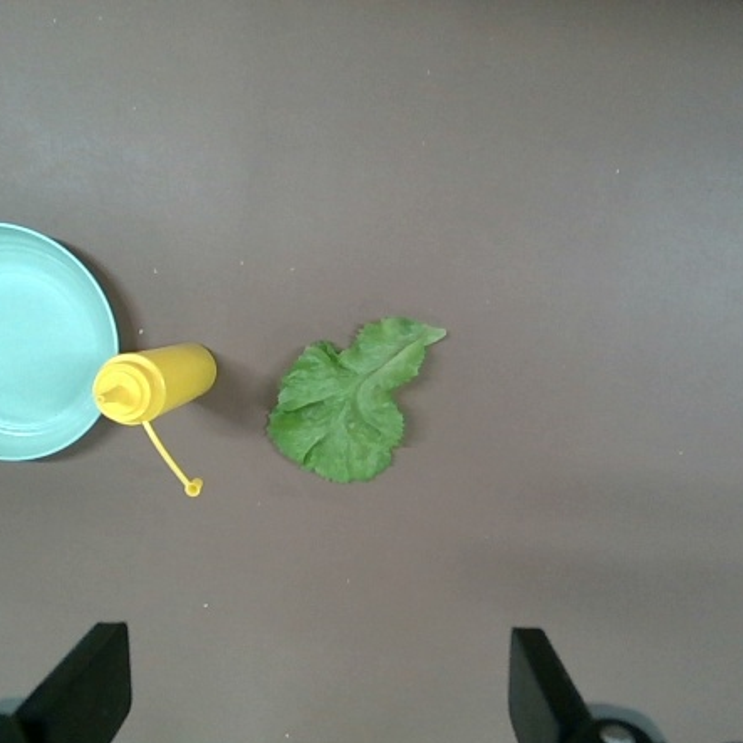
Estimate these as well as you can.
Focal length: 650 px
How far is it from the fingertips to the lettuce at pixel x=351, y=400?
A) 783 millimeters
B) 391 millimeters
B)
